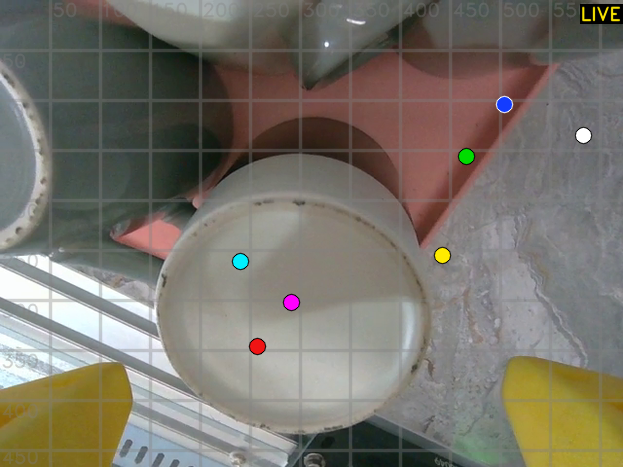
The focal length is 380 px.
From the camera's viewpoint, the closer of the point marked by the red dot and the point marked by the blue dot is the point marked by the red dot.
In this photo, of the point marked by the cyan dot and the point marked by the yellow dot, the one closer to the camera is the point marked by the cyan dot.
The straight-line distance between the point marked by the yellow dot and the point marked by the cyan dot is 13 cm.
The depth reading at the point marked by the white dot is 17 cm.
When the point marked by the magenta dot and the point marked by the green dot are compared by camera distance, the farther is the point marked by the green dot.
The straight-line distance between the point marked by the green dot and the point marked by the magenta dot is 12 cm.
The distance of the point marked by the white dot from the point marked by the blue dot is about 4 cm.
